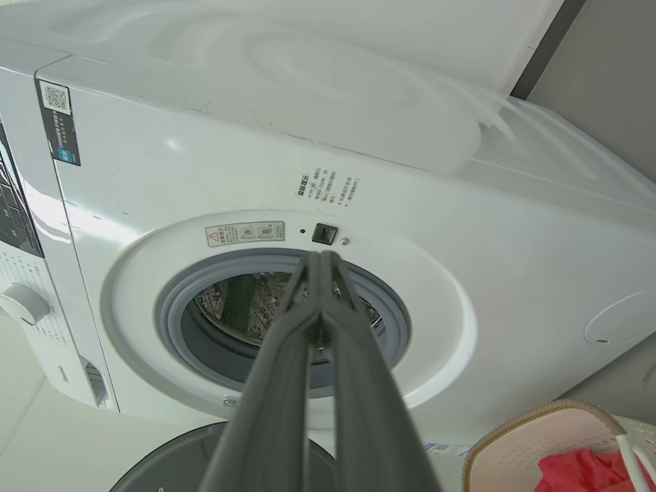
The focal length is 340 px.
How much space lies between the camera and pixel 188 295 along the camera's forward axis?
39.6 centimetres

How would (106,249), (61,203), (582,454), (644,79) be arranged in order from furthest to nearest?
1. (644,79)
2. (582,454)
3. (106,249)
4. (61,203)

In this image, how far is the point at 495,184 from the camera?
0.299m

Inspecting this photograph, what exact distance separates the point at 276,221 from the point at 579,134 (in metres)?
0.602

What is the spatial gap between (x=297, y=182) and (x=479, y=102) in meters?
0.459

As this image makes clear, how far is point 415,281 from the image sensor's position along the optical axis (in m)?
0.391

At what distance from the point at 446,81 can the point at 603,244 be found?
0.475m

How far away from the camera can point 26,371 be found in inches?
47.38

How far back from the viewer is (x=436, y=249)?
0.332 meters

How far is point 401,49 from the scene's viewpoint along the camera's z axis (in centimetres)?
75.4

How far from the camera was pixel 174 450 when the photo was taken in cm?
53.0

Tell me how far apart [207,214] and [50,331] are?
1.114ft

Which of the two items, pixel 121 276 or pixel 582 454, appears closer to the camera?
pixel 121 276

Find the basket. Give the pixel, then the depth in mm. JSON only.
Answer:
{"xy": [537, 430], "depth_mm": 473}

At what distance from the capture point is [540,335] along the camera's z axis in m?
0.433

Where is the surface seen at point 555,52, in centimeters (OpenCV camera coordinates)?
(51.3, -43.8, 75.2)

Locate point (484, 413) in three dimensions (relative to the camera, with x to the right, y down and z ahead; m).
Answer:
(0.267, 0.285, 0.580)

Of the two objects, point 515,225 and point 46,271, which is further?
point 46,271
